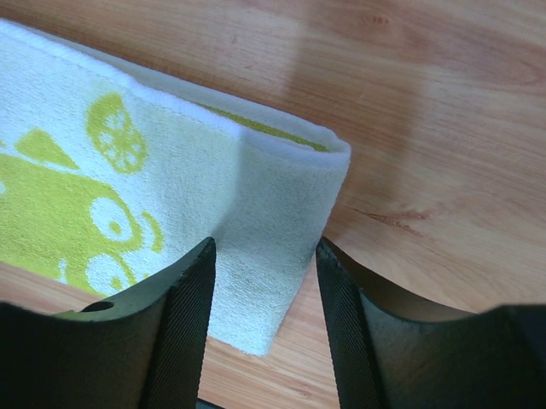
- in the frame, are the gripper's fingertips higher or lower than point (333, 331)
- Higher
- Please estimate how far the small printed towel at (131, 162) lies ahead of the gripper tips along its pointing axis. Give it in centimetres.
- 1.9 centimeters
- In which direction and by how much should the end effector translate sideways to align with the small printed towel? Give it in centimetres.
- Left: 5.5 centimeters
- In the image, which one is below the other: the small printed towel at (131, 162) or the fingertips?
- The fingertips
